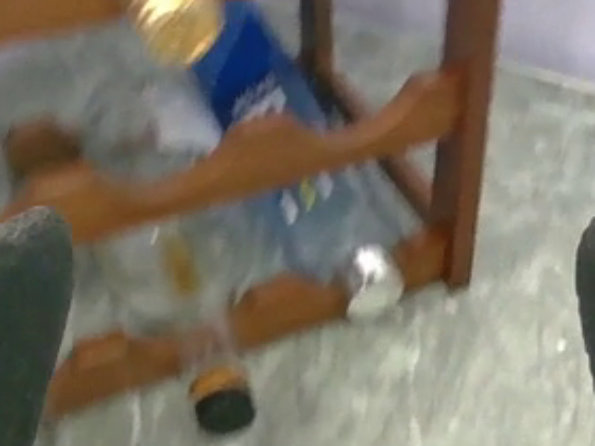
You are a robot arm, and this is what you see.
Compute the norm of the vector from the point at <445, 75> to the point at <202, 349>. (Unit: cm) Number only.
18.4
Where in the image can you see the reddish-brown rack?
<474, 18>
